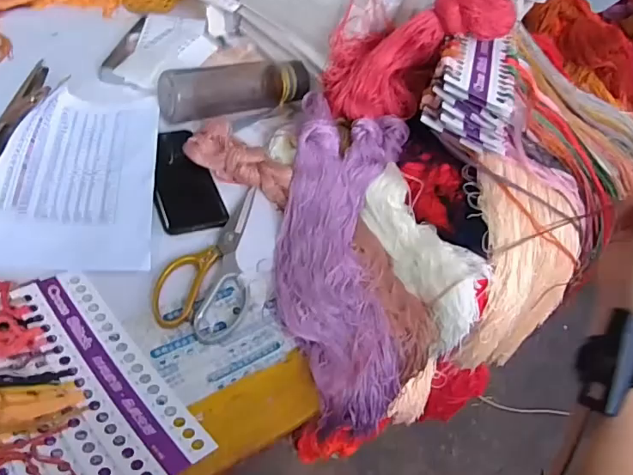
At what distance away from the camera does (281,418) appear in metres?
0.48

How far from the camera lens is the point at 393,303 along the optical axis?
0.56 metres

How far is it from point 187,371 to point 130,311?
0.278 ft

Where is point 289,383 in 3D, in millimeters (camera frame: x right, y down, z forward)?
(-25, 145, 511)

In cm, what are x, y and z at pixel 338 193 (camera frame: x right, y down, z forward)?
(2.5, -5.0, 60.5)

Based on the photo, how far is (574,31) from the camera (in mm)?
1122

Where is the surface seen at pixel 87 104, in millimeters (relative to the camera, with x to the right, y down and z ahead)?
(-319, -185, 676)

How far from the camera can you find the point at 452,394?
925 mm

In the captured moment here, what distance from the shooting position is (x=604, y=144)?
29.63 inches

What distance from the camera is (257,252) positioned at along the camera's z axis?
1.950ft

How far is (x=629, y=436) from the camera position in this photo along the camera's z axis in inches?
12.49

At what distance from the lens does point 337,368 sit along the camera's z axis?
1.650 ft

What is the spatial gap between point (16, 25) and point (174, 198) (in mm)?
495

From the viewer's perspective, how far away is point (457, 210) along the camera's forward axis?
63.9 centimetres
